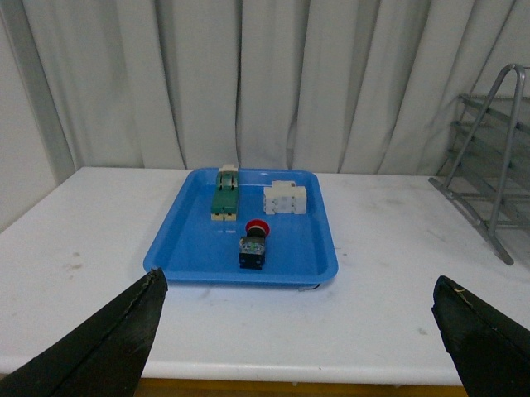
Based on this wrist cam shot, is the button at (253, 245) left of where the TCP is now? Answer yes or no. Yes.
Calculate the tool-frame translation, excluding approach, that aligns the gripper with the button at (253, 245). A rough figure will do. Left 1 in, then down 9 in.
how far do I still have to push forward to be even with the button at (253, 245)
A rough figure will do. 12 in.
